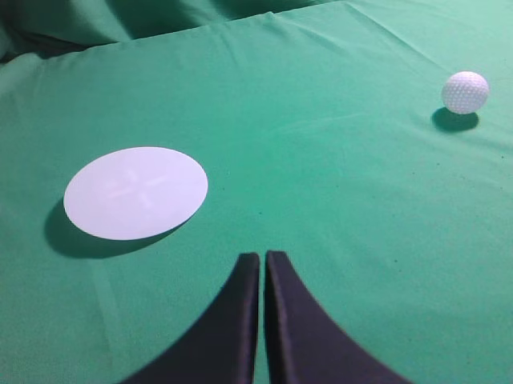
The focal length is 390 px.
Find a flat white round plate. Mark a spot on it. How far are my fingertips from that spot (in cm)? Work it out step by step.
Where the fingertips would meet: at (263, 282), depth ≈ 12.0 cm
Flat white round plate: at (136, 193), depth ≈ 34.1 cm
Ahead = object depth - fingertip depth = 34.1 - 12.0 = 22.1 cm
Right of the fingertips ≈ -10.6 cm
Down from the fingertips ≈ -1.9 cm
Total distance = √(ahead² + right² + down²) = √(22.1² + (-10.6)² + (-1.9)²) = 24.6 cm
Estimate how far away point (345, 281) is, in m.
0.261
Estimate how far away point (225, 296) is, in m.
0.090
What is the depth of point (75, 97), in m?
0.512
